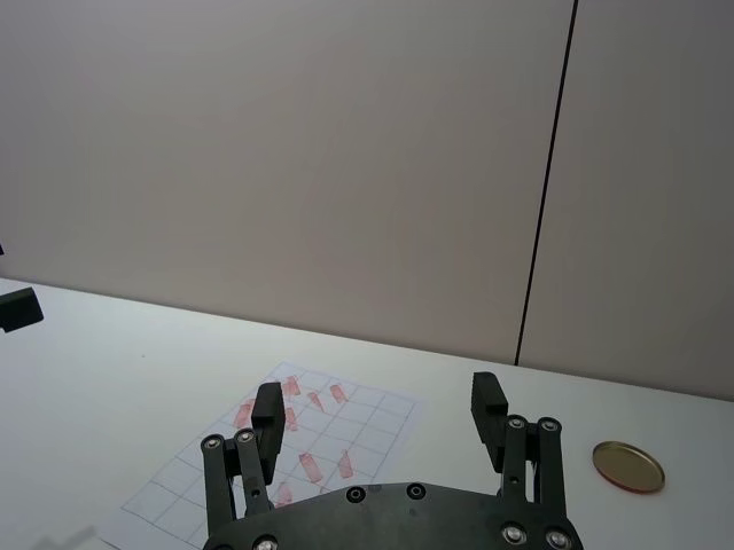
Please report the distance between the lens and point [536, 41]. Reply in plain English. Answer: From where the picture was taken, point [536, 41] is about 48.0 cm away.
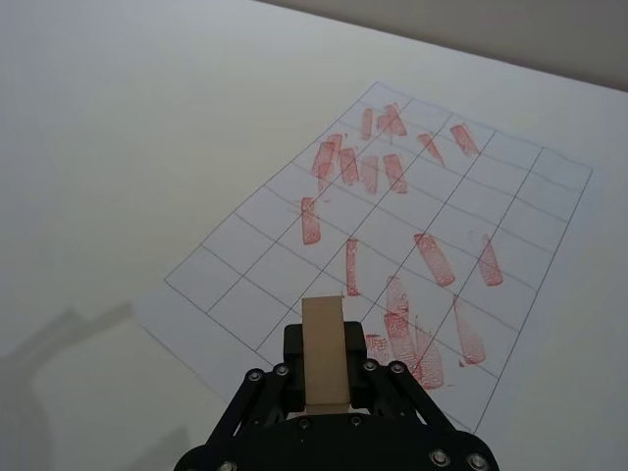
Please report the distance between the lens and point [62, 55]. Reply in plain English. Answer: From where the picture was taken, point [62, 55] is about 39.9 cm away.
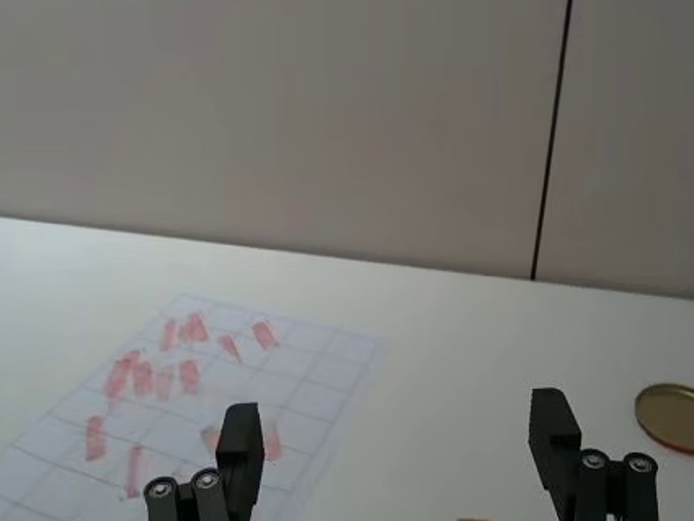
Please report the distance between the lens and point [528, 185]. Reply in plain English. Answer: From where the picture was taken, point [528, 185] is about 54.5 cm away.
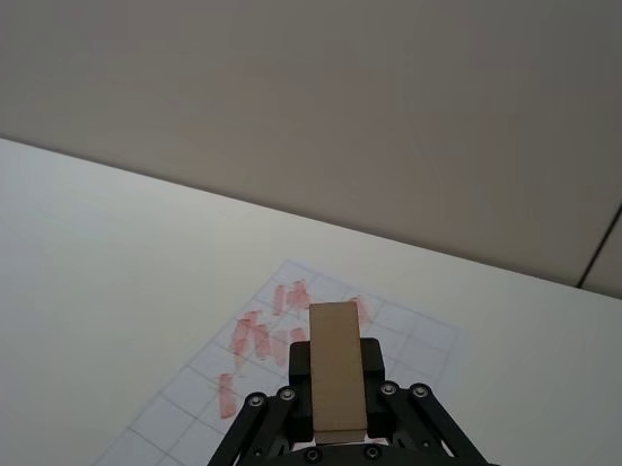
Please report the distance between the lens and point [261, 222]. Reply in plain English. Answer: From where the picture was taken, point [261, 222] is about 54.0 cm away.
